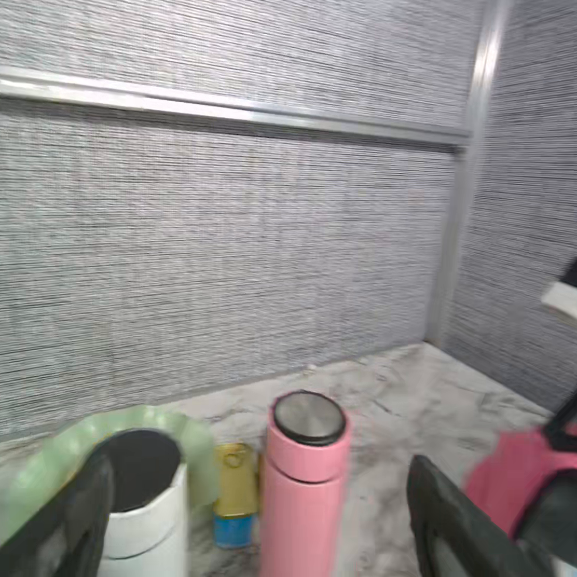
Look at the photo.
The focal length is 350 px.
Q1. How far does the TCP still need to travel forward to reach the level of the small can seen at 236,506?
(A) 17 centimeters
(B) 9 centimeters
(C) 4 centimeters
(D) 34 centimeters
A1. A

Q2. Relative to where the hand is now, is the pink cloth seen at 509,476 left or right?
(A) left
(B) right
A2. B

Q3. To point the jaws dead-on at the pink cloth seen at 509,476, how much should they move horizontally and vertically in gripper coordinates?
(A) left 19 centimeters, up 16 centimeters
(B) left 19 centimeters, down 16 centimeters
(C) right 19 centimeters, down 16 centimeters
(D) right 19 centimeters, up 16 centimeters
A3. C

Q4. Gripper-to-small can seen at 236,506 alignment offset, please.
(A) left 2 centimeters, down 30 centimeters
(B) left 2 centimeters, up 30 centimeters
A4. A

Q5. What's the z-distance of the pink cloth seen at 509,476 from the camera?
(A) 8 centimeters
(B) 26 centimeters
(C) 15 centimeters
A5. B

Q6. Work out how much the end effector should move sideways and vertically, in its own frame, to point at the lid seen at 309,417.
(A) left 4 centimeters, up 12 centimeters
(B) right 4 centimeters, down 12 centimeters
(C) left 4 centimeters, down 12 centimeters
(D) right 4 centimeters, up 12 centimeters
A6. B

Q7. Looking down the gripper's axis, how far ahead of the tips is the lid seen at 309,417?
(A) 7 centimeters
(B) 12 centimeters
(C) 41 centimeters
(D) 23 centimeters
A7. B

